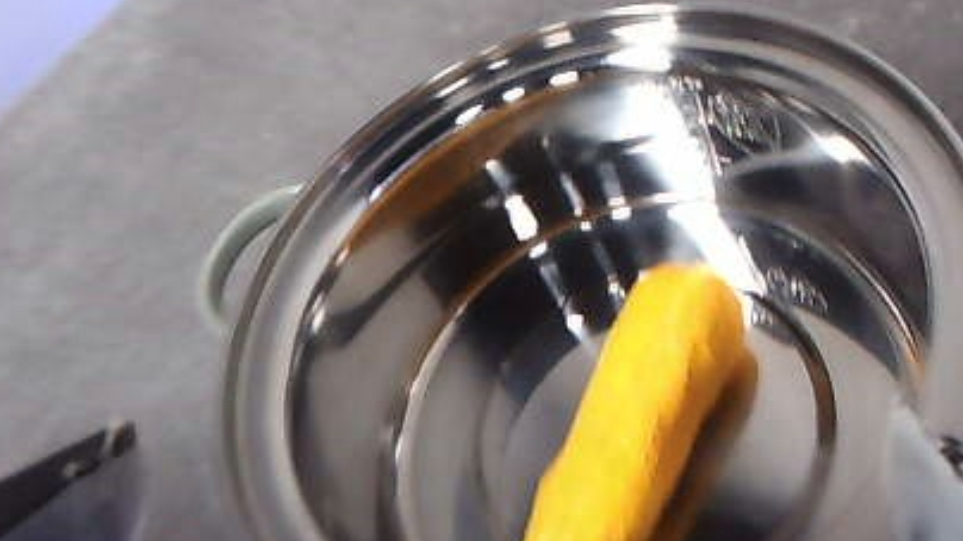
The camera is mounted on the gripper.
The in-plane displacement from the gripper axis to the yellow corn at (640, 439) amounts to 3.8 cm to the right and 11.1 cm down.
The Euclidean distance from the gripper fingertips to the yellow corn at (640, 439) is 21.9 cm.
